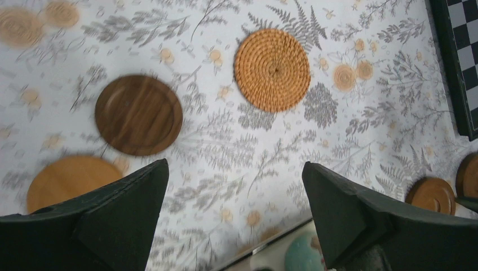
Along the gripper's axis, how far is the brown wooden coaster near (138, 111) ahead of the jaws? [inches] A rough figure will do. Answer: 4 inches.
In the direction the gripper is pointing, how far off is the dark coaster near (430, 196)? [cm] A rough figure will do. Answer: 11 centimetres.
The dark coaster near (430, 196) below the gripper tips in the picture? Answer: Yes.
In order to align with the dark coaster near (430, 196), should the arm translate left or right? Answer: Right.
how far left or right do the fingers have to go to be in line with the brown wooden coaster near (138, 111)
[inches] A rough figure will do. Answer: Left: 4 inches.
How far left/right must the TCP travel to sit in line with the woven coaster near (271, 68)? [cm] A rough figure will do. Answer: Right: 4 centimetres.
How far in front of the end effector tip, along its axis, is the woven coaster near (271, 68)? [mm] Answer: 188 millimetres.
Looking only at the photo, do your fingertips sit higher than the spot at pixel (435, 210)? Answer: Yes.
